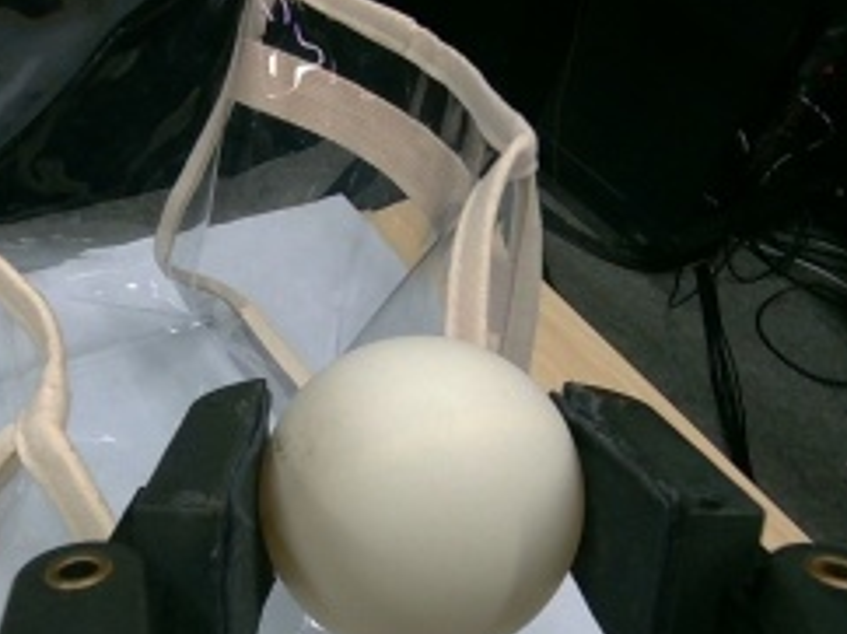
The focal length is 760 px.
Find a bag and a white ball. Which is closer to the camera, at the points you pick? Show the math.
Bag: pixel (22, 208), depth ~ 31.5 cm
White ball: pixel (421, 499), depth ~ 8.2 cm
Compare the depths: 8.2 < 31.5
Closer to the camera: white ball
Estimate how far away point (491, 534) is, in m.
0.083
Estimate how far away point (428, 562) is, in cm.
8.2
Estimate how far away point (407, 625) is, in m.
0.084
